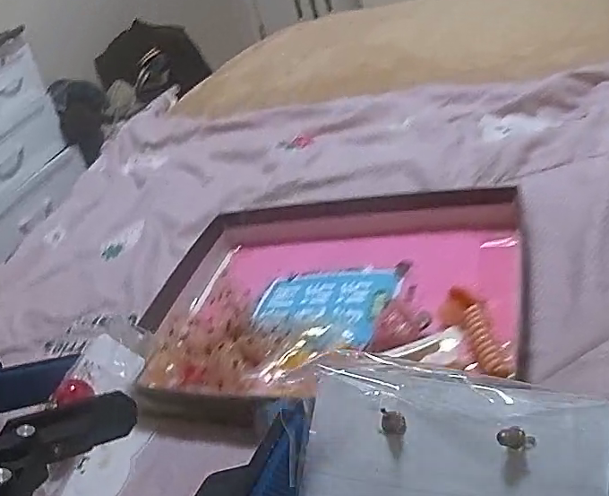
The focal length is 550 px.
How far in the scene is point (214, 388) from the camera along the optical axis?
394 mm

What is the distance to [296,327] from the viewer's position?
415 mm

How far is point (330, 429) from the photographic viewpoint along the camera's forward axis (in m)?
0.119

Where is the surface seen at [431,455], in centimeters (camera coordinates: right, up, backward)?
(2.5, -4.3, -10.6)

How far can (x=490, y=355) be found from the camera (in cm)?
32.7

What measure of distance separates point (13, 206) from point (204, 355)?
54.75 inches

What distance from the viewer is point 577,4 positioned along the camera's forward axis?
1192 millimetres

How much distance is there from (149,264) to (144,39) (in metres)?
2.100

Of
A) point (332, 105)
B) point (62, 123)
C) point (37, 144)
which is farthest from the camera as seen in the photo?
point (62, 123)

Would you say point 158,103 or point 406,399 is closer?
point 406,399

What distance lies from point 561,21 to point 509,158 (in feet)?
2.508

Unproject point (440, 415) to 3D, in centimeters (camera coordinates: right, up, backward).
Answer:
(2.8, -3.6, -11.0)

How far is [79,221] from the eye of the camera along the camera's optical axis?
757 millimetres

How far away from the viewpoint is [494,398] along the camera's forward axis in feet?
0.354

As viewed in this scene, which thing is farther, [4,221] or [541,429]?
[4,221]

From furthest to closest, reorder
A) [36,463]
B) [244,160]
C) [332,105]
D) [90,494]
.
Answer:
[332,105]
[244,160]
[90,494]
[36,463]

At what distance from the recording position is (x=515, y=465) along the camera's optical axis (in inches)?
3.89

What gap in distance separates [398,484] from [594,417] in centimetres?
4.3

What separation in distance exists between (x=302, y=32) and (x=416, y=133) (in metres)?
1.116

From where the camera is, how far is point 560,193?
460 mm

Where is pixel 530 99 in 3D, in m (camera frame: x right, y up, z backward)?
(0.272, 0.190, -0.624)

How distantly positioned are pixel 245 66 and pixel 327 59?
278 millimetres

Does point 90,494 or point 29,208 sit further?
point 29,208
